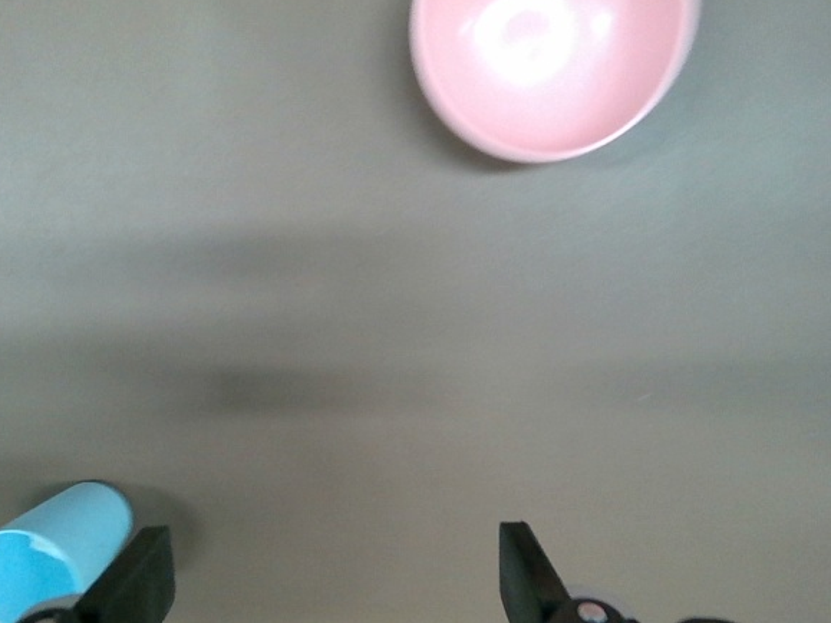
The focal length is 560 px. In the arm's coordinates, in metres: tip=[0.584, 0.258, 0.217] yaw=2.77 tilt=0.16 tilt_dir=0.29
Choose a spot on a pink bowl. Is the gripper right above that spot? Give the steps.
Pink bowl: at (554, 61)
Spot straight below the gripper: (397, 349)
Offset right in the picture ≈ 0.090 m
Offset up in the picture ≈ 0.174 m
Picture right, in the arm's axes = (cos(yaw), sin(yaw)) = (cos(2.77), sin(2.77)) = (-0.932, 0.363)
Picture up, in the arm's axes = (-sin(yaw), cos(yaw)) = (-0.363, -0.932)
Move = offset right · picture right + offset up · picture up = 0.090 · (-0.932, 0.363) + 0.174 · (-0.363, -0.932) = (-0.147, -0.129) m
Target = tip + move = (0.584, 0.258) + (-0.147, -0.129) = (0.437, 0.129) m
Distance to move = √((-0.147)² + (-0.129)²) = 0.196 m
Lined up (within 0.02 m)? 0.196 ≥ 0.02, so no
